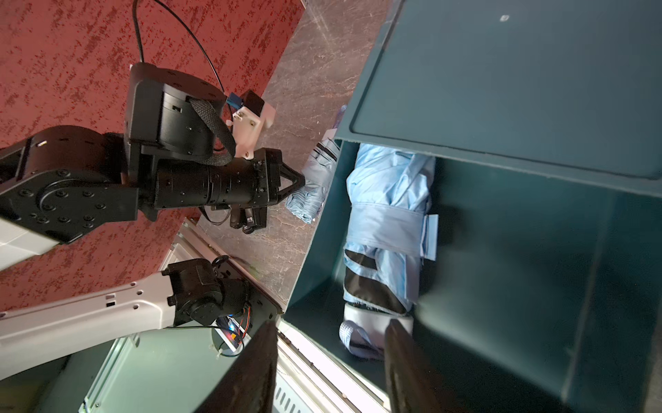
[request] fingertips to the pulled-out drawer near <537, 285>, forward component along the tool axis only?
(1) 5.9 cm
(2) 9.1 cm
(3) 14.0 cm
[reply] (1) 5.9 cm
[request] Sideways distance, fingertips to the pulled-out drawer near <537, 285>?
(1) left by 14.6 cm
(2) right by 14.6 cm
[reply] (2) right by 14.6 cm
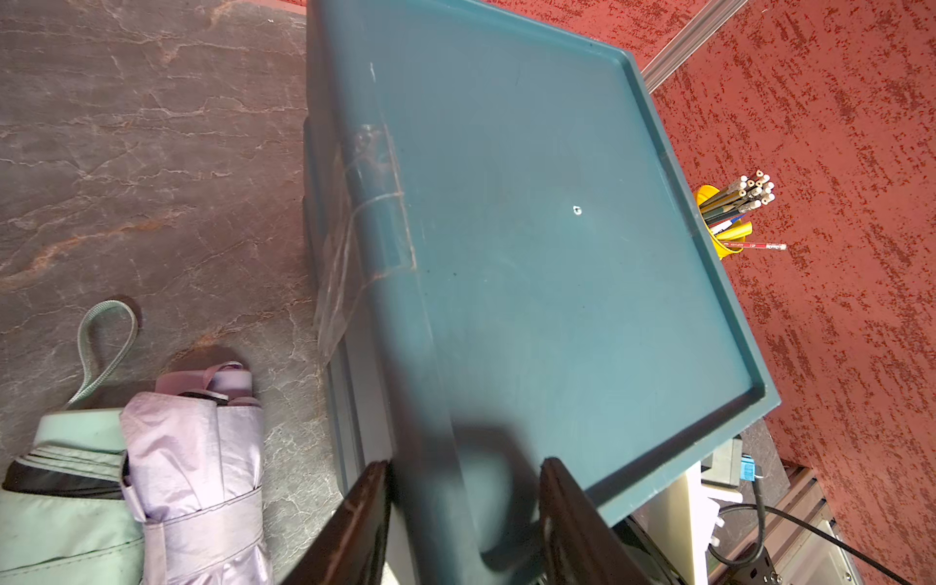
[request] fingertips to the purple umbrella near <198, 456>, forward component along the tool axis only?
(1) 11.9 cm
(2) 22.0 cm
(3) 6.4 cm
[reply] (3) 6.4 cm
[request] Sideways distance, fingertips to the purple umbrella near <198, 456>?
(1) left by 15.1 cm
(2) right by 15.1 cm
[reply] (1) left by 15.1 cm
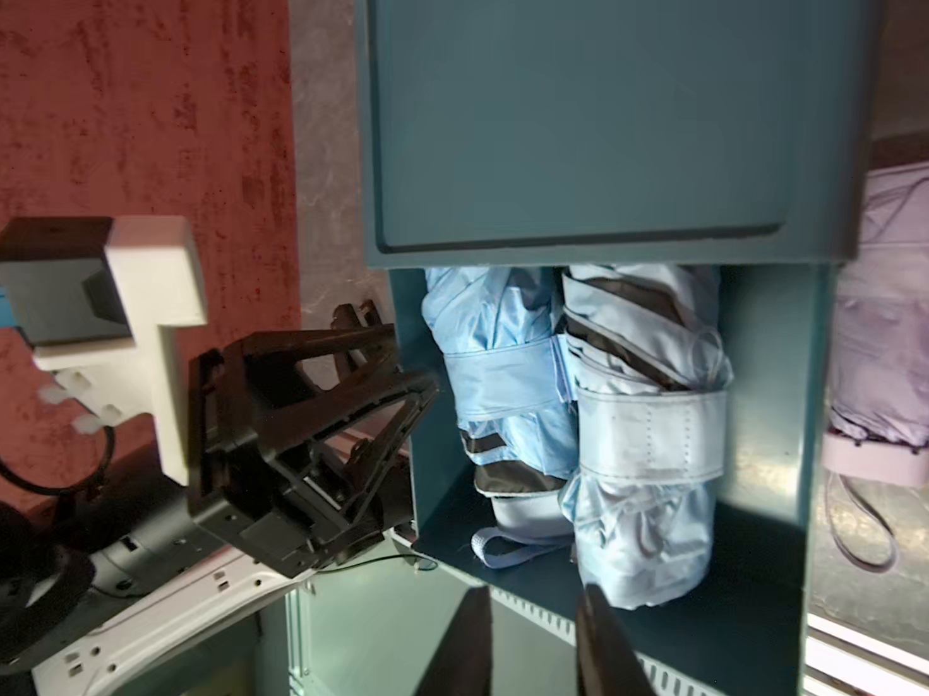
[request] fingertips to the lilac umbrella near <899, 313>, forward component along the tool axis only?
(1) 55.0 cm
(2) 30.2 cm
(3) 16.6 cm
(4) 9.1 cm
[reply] (3) 16.6 cm
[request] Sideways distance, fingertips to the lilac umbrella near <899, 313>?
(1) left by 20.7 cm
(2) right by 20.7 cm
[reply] (2) right by 20.7 cm
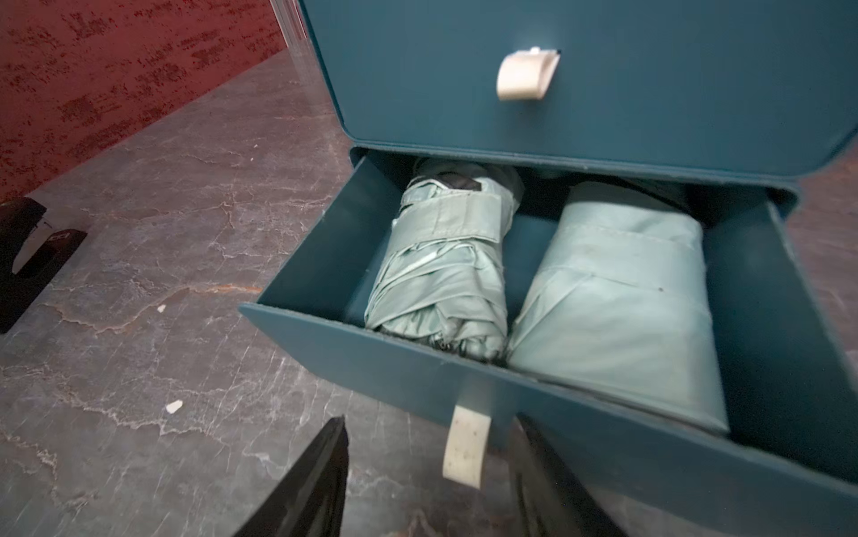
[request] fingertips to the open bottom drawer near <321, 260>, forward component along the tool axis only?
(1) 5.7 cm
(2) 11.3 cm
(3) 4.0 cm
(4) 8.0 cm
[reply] (4) 8.0 cm
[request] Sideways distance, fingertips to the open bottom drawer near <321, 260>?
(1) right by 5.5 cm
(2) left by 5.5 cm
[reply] (2) left by 5.5 cm
